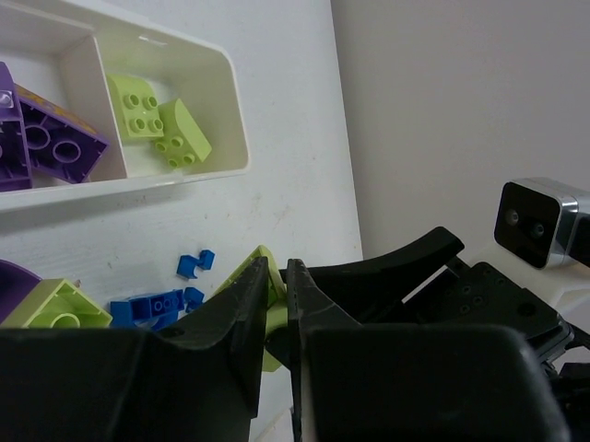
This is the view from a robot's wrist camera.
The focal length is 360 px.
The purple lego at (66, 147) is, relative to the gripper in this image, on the left.
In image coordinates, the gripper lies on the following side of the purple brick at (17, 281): right.
